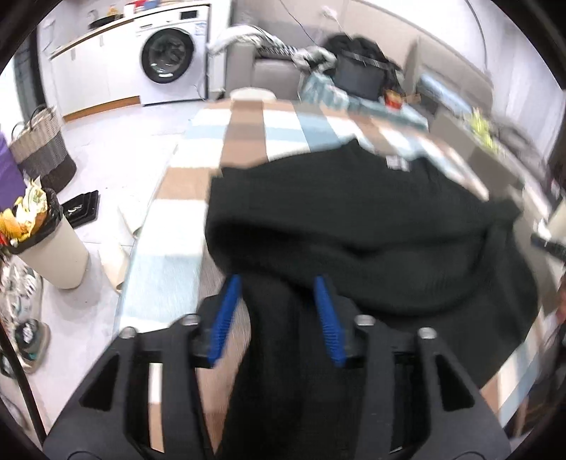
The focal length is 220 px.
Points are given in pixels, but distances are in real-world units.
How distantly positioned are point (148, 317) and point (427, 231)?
294 mm

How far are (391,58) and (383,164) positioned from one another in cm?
305.3

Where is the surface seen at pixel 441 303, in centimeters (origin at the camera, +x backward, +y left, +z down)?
(-15.9, -16.4, 7.7)

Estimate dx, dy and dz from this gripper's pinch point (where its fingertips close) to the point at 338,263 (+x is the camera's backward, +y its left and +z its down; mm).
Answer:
(-41, -51, -4)

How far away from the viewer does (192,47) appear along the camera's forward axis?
120.6cm

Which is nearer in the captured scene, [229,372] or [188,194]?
[229,372]

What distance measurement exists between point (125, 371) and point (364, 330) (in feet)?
0.282

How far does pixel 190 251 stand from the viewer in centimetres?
18.0

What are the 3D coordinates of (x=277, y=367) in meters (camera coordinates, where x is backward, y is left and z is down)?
(-0.119, -0.001, 0.092)

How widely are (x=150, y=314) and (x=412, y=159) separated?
0.477 metres

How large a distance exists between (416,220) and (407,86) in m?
3.254

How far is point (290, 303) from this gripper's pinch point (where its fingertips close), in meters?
0.028

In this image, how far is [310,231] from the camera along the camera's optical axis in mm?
178

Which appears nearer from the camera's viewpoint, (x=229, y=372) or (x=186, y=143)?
(x=229, y=372)

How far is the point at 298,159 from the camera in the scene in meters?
0.268

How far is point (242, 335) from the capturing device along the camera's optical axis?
5.53 inches

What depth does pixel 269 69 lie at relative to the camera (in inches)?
52.50

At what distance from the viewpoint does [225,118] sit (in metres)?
0.340

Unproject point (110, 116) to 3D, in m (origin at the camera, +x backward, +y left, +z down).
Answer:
(-1.431, 1.586, -1.044)

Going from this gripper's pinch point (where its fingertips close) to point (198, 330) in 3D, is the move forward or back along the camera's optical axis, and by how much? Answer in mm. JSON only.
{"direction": "back", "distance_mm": 58}

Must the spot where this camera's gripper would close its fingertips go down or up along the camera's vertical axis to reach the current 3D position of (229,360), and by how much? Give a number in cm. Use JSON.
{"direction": "down", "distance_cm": 5.9}

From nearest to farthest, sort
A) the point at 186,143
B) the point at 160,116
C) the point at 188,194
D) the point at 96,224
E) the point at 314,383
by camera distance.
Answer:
1. the point at 314,383
2. the point at 188,194
3. the point at 186,143
4. the point at 96,224
5. the point at 160,116

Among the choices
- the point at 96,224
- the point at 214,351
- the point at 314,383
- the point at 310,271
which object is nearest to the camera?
the point at 214,351

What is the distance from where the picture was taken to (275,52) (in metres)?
1.375

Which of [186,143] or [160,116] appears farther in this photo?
[160,116]

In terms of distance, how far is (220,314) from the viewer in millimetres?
85

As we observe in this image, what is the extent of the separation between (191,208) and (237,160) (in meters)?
0.093
